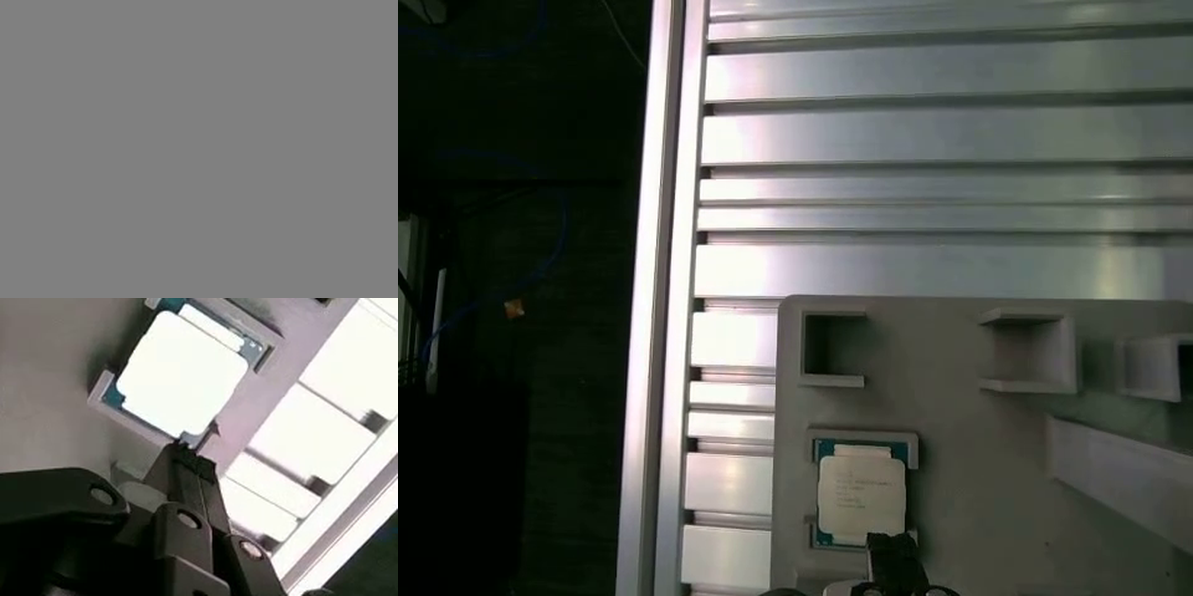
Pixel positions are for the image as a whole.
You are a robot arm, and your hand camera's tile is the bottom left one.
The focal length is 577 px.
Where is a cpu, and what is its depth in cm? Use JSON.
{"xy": [185, 372], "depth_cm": 22.9}
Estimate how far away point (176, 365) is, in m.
0.227
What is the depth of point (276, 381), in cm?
24.5
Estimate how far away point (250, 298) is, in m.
0.225
